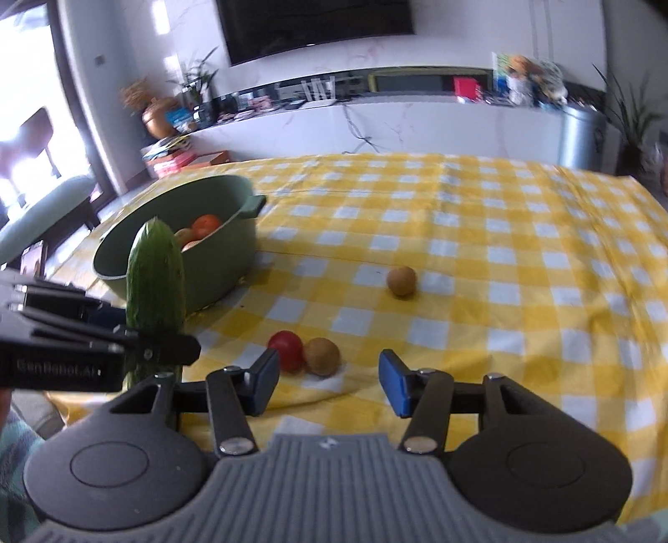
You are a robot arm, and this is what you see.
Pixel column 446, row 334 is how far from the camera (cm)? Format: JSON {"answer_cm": 22.8}
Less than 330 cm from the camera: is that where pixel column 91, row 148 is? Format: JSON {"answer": true}
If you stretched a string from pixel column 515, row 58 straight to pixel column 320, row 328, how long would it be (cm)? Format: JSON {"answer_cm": 186.5}
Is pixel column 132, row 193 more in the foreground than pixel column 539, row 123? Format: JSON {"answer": false}
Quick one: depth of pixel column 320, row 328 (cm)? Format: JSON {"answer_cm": 25.7}
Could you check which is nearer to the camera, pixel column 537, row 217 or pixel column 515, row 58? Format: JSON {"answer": "pixel column 537, row 217"}
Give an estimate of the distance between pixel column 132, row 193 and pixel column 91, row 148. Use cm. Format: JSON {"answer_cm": 64.0}
